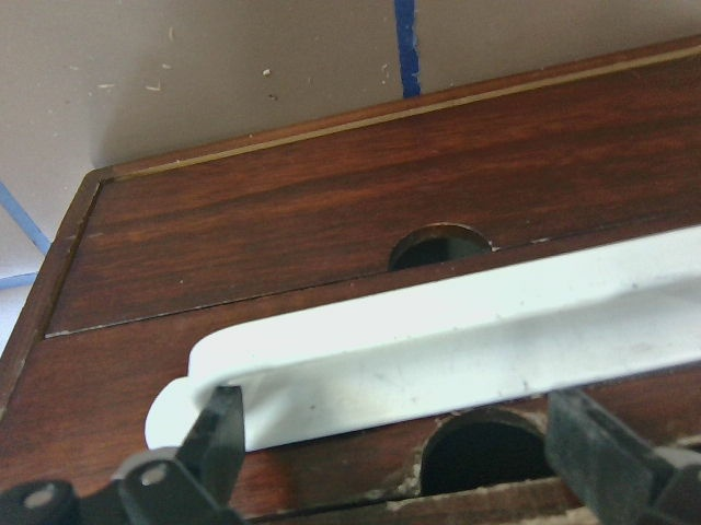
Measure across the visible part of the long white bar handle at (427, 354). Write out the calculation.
True size ≈ 3.8 cm
Edges: (413, 286), (440, 412)
Size in pixels = √((440 − 413)² + (412 − 286)²) = 129 px
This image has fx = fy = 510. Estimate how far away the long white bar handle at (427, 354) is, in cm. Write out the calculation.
Depth = focal length × true size ÷ size in pixels = 510 × 3.8 ÷ 129 = 15.0 cm
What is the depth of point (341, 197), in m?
0.227
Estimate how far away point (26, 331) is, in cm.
20.5
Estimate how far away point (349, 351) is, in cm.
14.1
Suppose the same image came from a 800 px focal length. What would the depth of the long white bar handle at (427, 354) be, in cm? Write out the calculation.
Depth = focal length × true size ÷ size in pixels = 800 × 3.8 ÷ 129 = 23.6 cm
